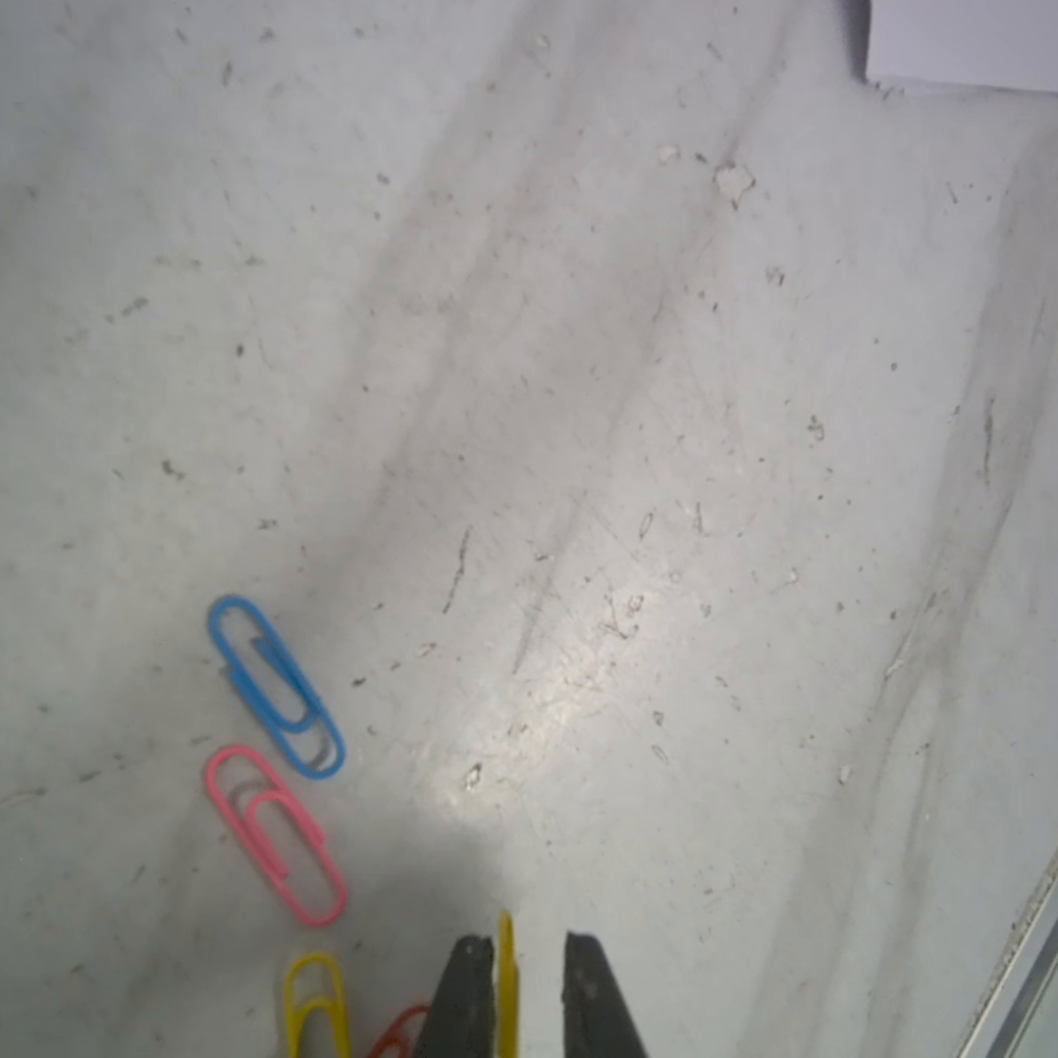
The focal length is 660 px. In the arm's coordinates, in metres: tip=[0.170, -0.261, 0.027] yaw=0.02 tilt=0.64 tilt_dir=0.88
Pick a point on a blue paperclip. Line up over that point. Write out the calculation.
Blue paperclip: at (268, 644)
Spot straight below the gripper: (479, 925)
Gap right in the picture ≈ -0.031 m
Gap up in the picture ≈ 0.044 m
Picture right, in the arm's axes = (cos(yaw), sin(yaw)) = (cos(0.02), sin(0.02)) = (1.000, 0.020)
Picture up, in the arm's axes = (-sin(yaw), cos(yaw)) = (-0.020, 1.000)
Move = gap right · picture right + gap up · picture up = -0.031 · (1.000, 0.020) + 0.044 · (-0.020, 1.000) = (-0.032, 0.043) m
Goal = tip + move = (0.170, -0.261) + (-0.032, 0.043) = (0.138, -0.218) m
Length of the move = √((-0.032)² + 0.043²) = 0.054 m
Lined up already (within 0.02 m)? 0.054 ≥ 0.02, so no
